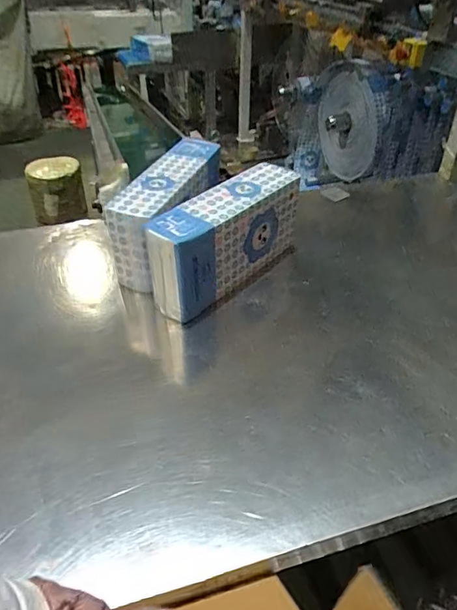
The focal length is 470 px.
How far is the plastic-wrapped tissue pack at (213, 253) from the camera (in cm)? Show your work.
Edge pixels: (151, 280), (297, 201)
Actual size ≈ 30.2 cm
Apparent size = √((297 - 151)² + (280 - 201)²) = 166 px
Depth = focal length · actual size / apparent size = 470 · 30.2 / 166 = 85.5 cm
